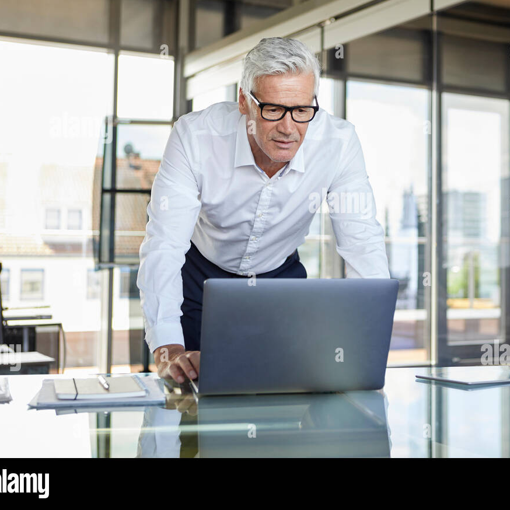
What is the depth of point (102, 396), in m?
1.296
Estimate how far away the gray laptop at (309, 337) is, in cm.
134.7
